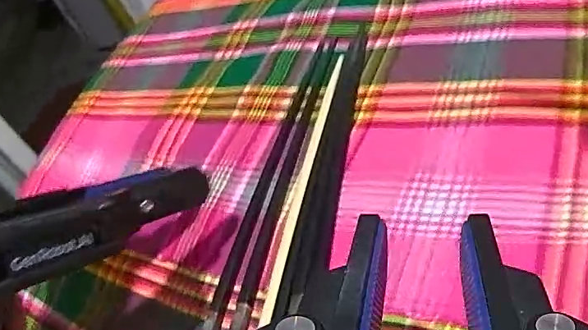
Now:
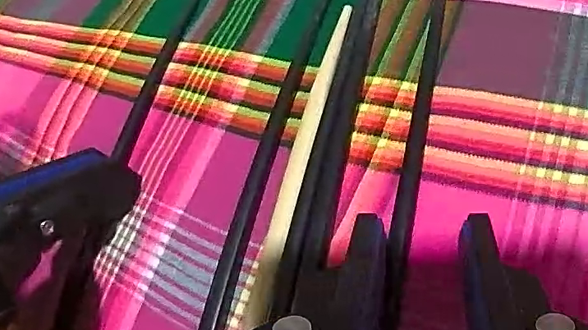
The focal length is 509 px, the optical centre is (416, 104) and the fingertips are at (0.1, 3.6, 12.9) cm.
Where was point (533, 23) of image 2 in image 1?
[437, 50]
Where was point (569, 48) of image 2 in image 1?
[454, 60]
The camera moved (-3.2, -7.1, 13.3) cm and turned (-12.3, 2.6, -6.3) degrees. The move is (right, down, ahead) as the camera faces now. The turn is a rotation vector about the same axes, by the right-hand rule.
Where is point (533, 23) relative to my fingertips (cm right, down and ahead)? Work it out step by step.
Match in image 1: (437, 50)
Lens distortion: small
Without the rotation = (437, 50) rotated by (12.3, -2.6, 6.3) degrees = (427, -63)
Shift in x = 427 - 533 = -106 px
Pixels from centre = 427 - 416 = 11 px
Depth = (focal length * move right - pixels from centre * move ahead) / shift = (509 * (-3.2) - 11 * 13.3) / (-106) = (-1628.8 - 146.3) / (-106) = -1775.1 / (-106) = 16.7 cm
Right of the camera ~ 4.0 cm
Down from the camera ~ -2.8 cm
From the fingertips = (right, down, depth) - fingertips = (4.0, -2.8, 16.7) - (0.1, 3.6, 12.9) = (3.9, -6.4, 3.8) cm
Between the fingers? no
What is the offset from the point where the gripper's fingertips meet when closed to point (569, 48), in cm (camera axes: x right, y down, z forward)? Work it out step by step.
Match in image 1: (454, 60)
Lens distortion: small
Without the rotation = (454, 60) rotated by (12.3, -2.6, 6.3) degrees = (443, -50)
Shift in x = 443 - 569 = -126 px
Pixels from centre = 443 - 416 = 27 px
Depth = (focal length * move right - pixels from centre * move ahead) / shift = (509 * (-3.2) - 27 * 13.3) / (-126) = (-1628.8 - 359.1) / (-126) = -1987.9 / (-126) = 15.8 cm
Right of the camera ~ 4.9 cm
Down from the camera ~ -1.8 cm
From the fingertips = (right, down, depth) - fingertips = (4.9, -1.8, 15.8) - (0.1, 3.6, 12.9) = (4.8, -5.4, 2.9) cm
Between the fingers? no
